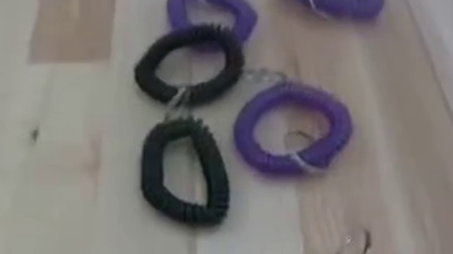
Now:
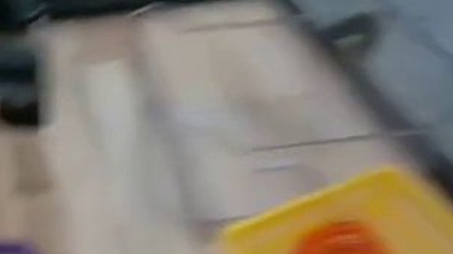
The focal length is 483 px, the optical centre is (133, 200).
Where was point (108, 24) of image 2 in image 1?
out of view
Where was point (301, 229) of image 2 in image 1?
out of view
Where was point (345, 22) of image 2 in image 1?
out of view
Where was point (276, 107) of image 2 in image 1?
out of view
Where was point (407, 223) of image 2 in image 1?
out of view
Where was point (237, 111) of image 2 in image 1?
out of view
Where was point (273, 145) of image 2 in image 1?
out of view
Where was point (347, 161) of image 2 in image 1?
out of view
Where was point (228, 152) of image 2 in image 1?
out of view
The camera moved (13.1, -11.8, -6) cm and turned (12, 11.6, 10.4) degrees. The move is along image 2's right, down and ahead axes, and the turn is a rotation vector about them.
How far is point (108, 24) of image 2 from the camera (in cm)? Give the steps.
Match in image 1: out of view, so can't triangulate
Depth ≈ 60.6 cm
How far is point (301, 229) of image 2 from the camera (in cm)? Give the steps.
Match in image 1: out of view, so can't triangulate
Depth ≈ 34.1 cm
